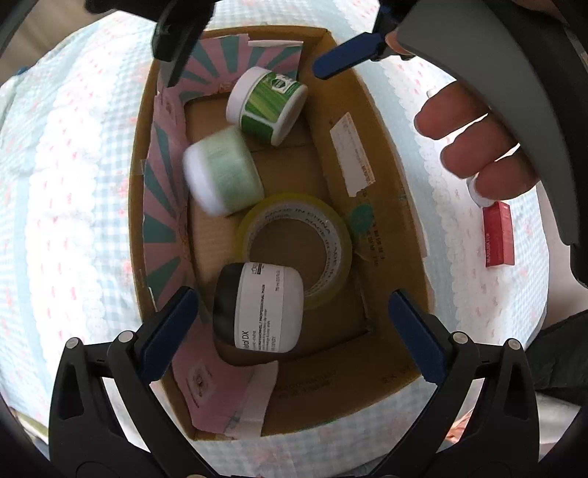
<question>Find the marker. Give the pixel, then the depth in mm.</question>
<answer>Not found</answer>
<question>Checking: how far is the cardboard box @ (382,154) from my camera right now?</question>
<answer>141 millimeters</answer>
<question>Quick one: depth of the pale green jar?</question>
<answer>158 millimeters</answer>
